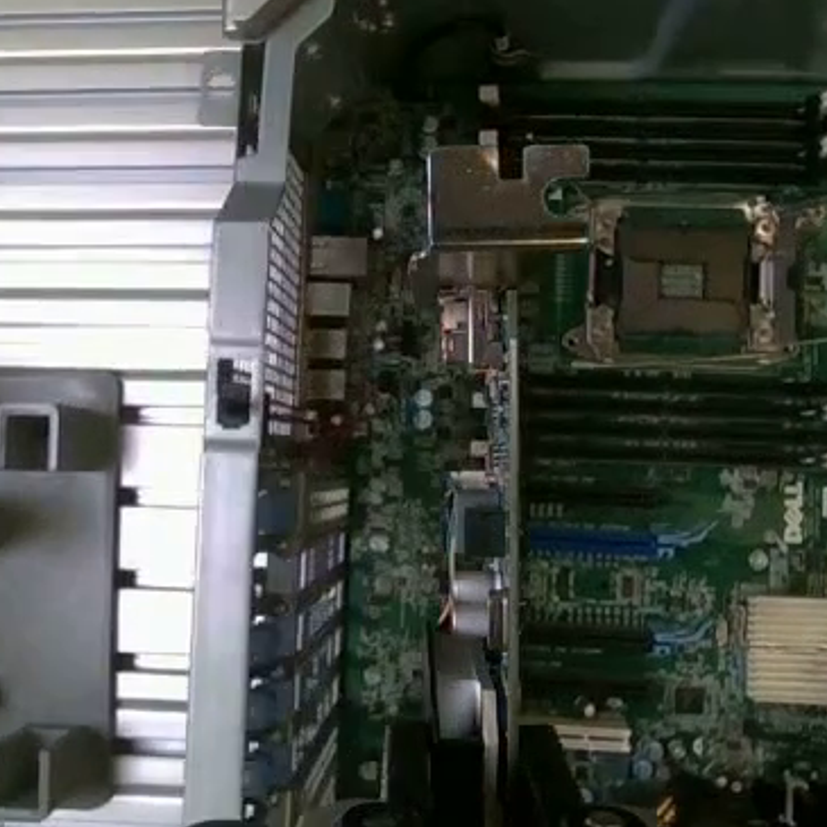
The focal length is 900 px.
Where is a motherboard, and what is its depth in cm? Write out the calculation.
Pixel: (773, 340)
Edge pixels: (665, 87), (669, 778)
Size in pixels = sqrt((669 - 665)**2 + (778 - 87)**2) = 691 px
True size ~ 30.2 cm
Depth = focal length * true size / size in pixels = 900 * 30.2 / 691 = 39.3 cm
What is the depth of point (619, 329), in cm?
39.1
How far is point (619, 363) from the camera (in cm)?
39.0
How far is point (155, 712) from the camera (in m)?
0.418
